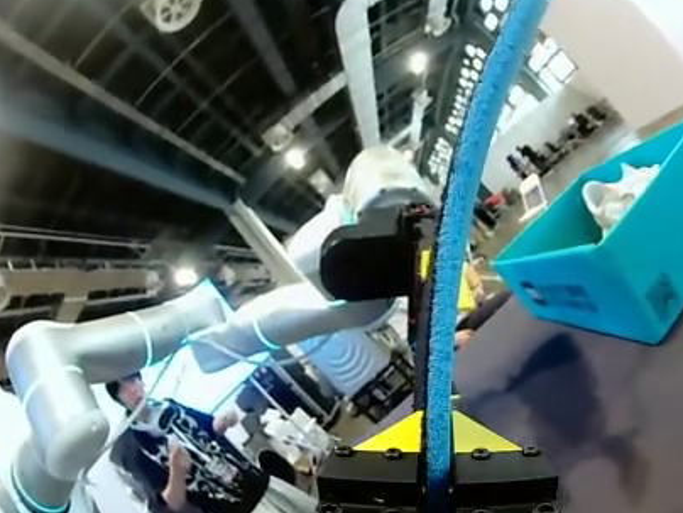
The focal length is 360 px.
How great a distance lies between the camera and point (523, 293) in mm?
565

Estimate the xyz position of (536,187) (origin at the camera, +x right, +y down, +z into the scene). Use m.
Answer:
(2.304, -0.887, 3.776)

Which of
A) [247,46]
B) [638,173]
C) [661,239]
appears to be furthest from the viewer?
[247,46]

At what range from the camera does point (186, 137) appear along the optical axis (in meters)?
5.03

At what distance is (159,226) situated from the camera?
581.9 centimetres

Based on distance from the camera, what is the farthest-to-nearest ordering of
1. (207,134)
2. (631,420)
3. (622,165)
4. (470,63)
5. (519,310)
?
(470,63) → (207,134) → (519,310) → (622,165) → (631,420)

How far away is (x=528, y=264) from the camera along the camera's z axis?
1.502 ft

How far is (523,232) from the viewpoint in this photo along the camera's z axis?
620mm

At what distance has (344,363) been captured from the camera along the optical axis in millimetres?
3308

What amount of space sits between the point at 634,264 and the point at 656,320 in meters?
0.07

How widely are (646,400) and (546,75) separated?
7.56m

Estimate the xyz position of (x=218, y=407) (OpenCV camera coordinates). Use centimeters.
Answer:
(-79.2, 86.6, 194.3)

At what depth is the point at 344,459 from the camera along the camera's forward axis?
81 millimetres

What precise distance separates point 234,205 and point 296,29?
3.46 meters

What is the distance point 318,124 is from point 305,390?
5018 mm

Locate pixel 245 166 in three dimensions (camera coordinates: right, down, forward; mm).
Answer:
(-1946, -1739, 6729)

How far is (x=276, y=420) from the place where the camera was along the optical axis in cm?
394.2

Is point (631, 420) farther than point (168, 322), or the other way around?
point (168, 322)

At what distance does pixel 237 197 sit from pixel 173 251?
5.451 feet

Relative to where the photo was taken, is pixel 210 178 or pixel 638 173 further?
pixel 210 178

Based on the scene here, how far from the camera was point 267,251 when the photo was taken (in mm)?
6750

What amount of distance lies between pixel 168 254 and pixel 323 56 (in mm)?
4551

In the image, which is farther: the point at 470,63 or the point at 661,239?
the point at 470,63
